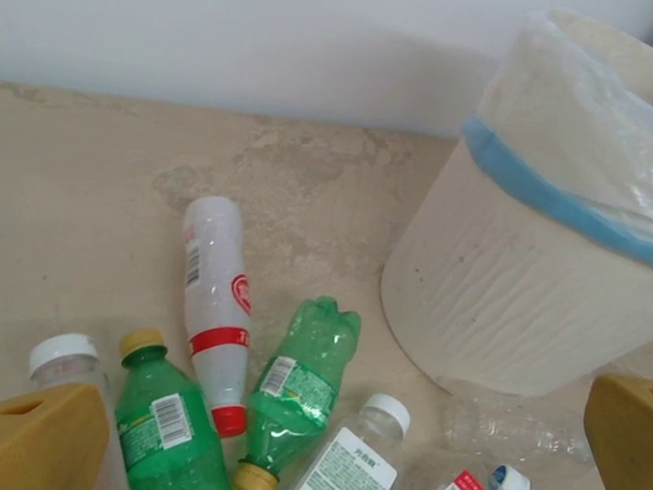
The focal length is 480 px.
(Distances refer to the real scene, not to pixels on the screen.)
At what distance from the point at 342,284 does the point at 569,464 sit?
11.14 inches

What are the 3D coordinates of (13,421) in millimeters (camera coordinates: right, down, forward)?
(-50, 28, 78)

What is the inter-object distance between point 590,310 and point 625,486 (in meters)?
0.296

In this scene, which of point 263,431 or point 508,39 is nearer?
point 263,431

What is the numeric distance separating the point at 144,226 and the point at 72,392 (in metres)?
0.406

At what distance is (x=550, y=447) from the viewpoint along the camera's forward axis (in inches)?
18.27

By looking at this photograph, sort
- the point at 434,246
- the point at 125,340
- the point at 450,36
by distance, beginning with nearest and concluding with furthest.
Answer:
the point at 125,340
the point at 434,246
the point at 450,36

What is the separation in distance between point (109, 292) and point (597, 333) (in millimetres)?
394

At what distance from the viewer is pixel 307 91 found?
0.669 meters

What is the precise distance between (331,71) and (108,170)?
0.323 metres

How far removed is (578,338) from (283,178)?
0.365m

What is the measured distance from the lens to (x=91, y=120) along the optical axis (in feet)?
1.748

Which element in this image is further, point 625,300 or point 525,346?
point 525,346

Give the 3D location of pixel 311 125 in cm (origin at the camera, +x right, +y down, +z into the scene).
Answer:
(-2.1, -17.0, 68.6)

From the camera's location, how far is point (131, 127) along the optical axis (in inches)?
21.67

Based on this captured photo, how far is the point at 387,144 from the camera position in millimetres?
729

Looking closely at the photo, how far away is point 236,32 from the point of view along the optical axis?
1.891 ft

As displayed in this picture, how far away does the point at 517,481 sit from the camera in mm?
390

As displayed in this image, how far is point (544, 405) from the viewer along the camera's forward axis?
0.457 metres

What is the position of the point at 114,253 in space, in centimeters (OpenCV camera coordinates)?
(-19.1, 0.8, 43.9)

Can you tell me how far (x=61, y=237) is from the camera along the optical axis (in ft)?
1.411

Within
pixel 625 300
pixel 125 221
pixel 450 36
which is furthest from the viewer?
pixel 450 36

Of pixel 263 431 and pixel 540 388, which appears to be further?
pixel 540 388
